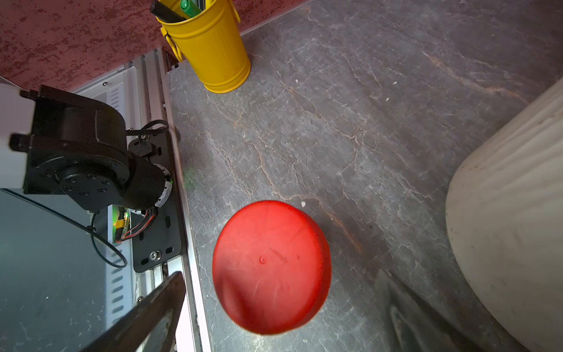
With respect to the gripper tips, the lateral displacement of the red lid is 4 millimeters left.
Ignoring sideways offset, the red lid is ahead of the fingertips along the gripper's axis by 16 millimeters.
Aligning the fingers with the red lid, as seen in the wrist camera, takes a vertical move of 2 millimeters up.
